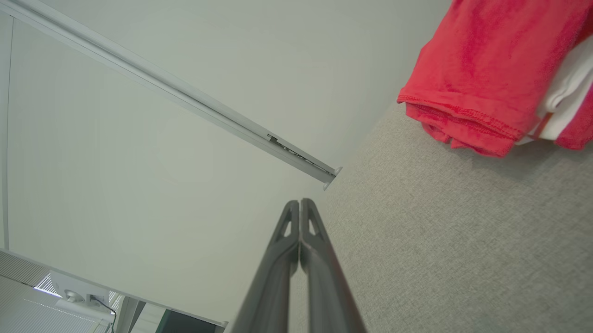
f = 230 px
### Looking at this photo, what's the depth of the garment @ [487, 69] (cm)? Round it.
It's roughly 17 centimeters from the lens.

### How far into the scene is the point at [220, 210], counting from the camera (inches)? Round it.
Its depth is about 34 inches.

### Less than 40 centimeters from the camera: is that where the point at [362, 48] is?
no

